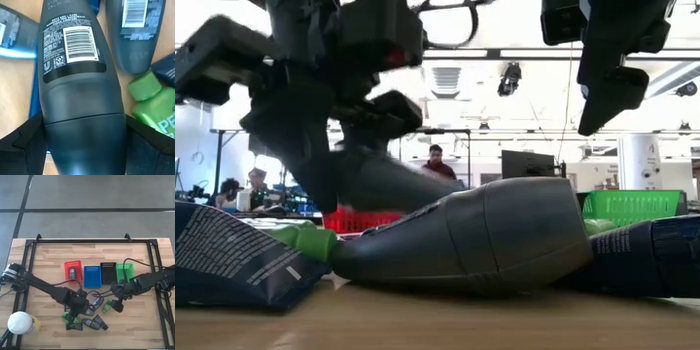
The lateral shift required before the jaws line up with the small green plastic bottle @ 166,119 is 0.06 metres right.
